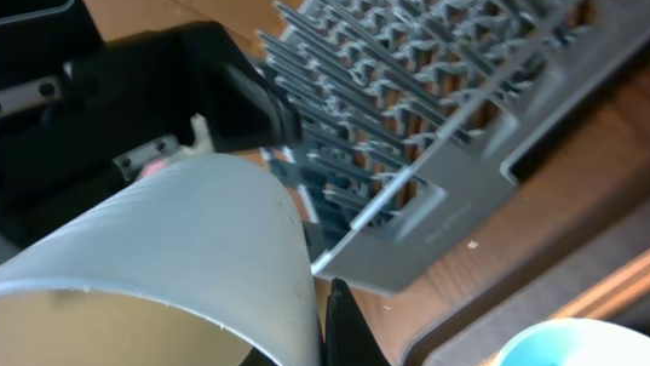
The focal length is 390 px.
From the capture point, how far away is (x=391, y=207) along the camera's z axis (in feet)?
1.019

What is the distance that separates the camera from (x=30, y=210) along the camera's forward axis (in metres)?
0.155

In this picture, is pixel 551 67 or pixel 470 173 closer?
pixel 551 67

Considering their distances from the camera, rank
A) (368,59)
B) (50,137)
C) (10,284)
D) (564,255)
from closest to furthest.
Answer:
(10,284), (50,137), (564,255), (368,59)

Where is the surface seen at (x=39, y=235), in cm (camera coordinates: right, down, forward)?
(-11.3, 2.1, 15.1)

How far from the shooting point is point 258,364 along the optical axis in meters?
0.061

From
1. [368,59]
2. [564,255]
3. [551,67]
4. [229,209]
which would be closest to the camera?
[229,209]

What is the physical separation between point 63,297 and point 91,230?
0.130ft

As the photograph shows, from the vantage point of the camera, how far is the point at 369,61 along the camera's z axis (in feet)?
1.599

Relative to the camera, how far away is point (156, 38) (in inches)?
6.63

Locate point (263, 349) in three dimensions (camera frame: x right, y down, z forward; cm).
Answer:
(-0.9, 2.5, 5.8)

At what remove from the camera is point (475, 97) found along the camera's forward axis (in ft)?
0.820

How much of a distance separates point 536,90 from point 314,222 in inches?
8.85

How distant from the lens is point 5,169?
0.488 feet

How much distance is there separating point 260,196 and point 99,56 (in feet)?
0.349

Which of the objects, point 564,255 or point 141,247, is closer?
point 141,247

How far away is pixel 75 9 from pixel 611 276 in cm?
32.2

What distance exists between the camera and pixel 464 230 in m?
0.334

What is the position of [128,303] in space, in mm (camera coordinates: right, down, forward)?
(-51, 31, 101)

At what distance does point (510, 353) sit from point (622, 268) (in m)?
0.088

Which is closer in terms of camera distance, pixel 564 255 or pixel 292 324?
pixel 292 324

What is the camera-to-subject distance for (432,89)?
41.6 cm

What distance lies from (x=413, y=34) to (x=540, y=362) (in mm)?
324
